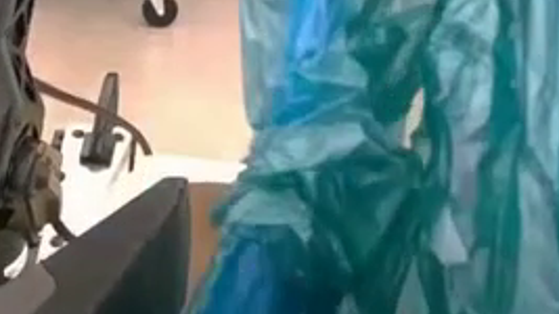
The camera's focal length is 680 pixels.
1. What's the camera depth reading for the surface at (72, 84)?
73.8 inches
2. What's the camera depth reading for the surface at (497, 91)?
2.8 inches
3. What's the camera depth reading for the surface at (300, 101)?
3.2 inches
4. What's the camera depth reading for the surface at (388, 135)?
3.2 inches
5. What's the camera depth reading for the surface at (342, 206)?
3.2 inches
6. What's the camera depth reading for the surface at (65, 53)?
78.3 inches
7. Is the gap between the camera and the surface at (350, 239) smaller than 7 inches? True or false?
true
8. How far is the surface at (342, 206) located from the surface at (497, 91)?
0.9 inches
